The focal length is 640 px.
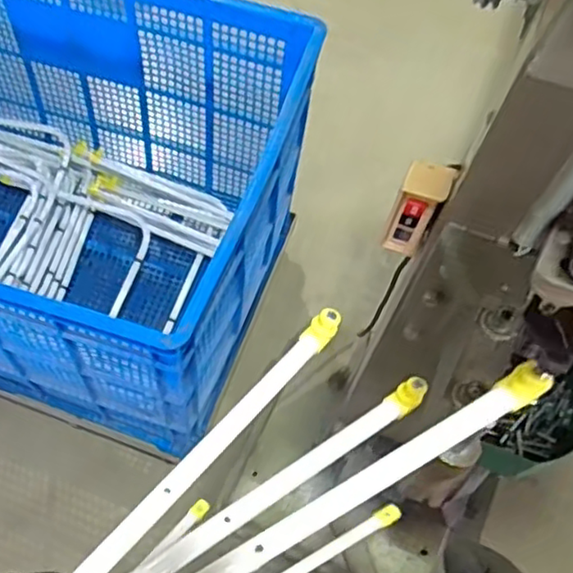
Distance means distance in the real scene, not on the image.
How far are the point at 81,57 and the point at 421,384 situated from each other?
126.9cm

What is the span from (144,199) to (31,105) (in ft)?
1.15

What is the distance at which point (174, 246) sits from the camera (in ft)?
5.12

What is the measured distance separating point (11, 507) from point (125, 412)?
1.279 feet

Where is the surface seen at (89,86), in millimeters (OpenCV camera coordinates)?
(-463, -454, 1544)

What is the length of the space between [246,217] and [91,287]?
751 millimetres

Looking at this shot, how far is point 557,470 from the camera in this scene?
150.4cm

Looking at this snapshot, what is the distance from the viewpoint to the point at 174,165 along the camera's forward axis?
1607mm

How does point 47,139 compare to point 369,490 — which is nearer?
point 369,490

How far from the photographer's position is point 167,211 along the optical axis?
5.483 feet

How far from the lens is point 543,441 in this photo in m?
0.67

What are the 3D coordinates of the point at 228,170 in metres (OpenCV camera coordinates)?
(-0.145, -0.263, 1.577)

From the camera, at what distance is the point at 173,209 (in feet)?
5.45

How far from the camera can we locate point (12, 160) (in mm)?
1621

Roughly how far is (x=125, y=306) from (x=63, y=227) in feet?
0.85

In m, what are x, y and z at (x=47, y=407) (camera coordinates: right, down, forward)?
(-0.548, 0.272, 1.387)

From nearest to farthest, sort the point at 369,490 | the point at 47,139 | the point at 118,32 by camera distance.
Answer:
the point at 369,490
the point at 118,32
the point at 47,139

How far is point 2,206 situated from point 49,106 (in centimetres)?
26.6

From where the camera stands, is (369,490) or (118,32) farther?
(118,32)

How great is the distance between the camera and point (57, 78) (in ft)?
5.07

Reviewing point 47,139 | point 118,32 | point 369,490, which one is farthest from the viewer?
point 47,139

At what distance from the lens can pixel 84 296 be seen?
1592 mm
